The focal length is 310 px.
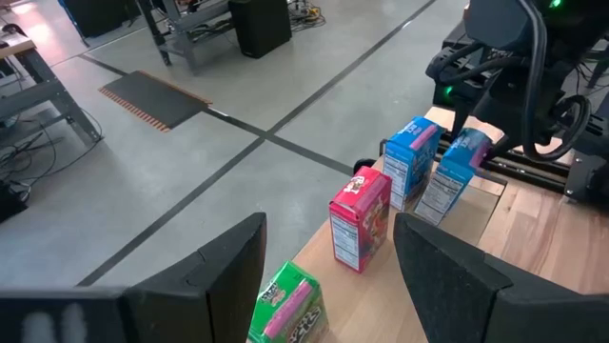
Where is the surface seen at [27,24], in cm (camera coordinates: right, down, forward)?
(-428.5, -229.6, 468.9)

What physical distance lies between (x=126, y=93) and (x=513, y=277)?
12.090 ft

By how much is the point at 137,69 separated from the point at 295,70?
192.5 centimetres

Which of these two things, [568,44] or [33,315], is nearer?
[33,315]

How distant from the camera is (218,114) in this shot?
262.5 cm

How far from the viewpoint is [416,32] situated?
331.8 cm

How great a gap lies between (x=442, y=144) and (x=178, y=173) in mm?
1860

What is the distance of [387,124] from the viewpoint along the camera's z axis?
2.254 metres

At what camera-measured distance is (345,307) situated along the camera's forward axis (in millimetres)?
377

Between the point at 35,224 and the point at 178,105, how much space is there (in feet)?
4.586

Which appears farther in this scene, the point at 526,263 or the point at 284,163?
the point at 284,163

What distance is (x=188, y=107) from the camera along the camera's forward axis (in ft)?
9.052

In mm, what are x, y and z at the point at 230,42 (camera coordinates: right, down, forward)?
(-923, -1605, 3743)

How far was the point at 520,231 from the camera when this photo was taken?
0.581 meters

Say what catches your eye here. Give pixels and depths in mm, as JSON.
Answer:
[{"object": "little", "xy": [445, 181], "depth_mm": 380}, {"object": "green box", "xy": [284, 305], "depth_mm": 263}]

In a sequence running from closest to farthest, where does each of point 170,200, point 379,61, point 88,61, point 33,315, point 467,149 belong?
point 33,315
point 467,149
point 170,200
point 379,61
point 88,61

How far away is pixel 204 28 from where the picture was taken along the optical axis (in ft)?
10.849

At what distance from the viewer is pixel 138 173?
2.202m
